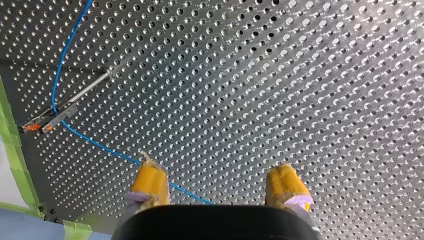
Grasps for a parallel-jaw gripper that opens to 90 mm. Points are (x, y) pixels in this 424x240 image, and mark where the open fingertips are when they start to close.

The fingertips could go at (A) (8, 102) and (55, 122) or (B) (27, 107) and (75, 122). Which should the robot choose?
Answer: B

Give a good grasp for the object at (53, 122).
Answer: [[44, 104], [56, 128]]

